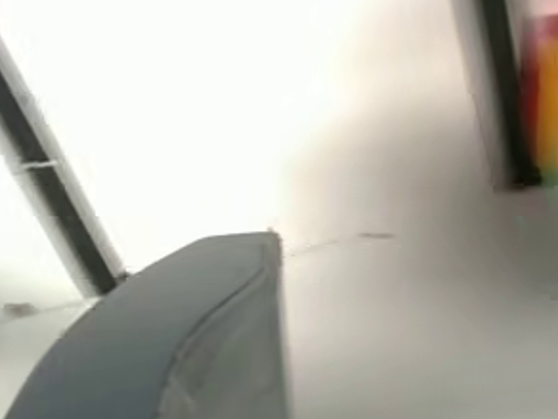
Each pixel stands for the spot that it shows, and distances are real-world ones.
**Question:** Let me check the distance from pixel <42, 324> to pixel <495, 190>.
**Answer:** Approximately 21.9 cm.

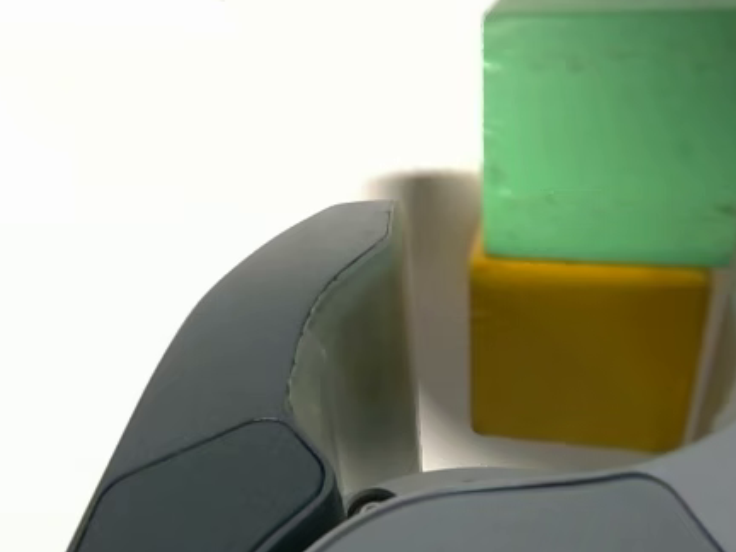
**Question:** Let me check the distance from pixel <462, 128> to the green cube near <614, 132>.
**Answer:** Approximately 4.8 cm.

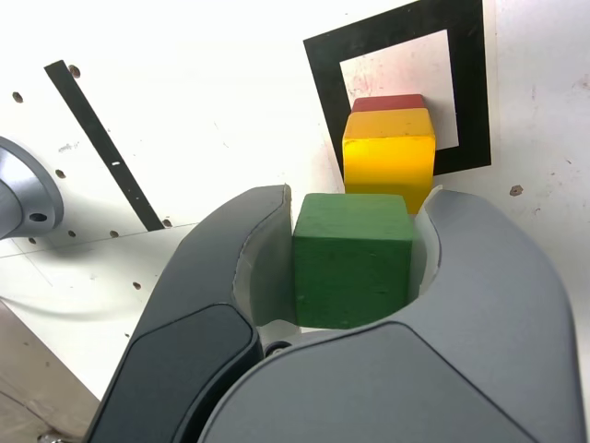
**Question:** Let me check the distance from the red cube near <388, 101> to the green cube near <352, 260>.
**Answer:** Approximately 13.4 cm.

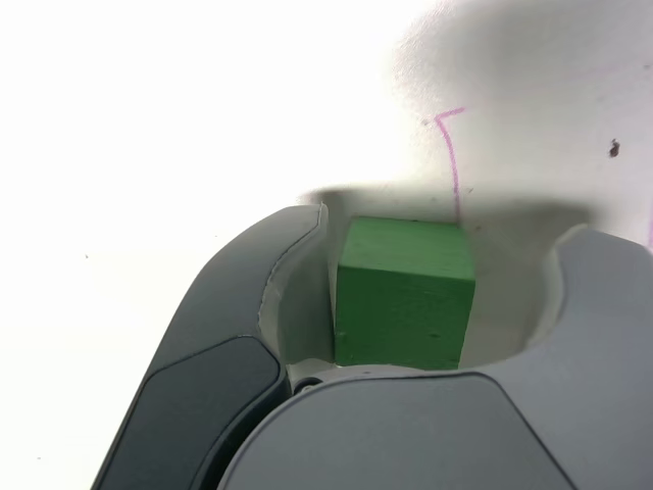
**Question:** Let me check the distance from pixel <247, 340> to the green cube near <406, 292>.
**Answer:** Approximately 5.7 cm.

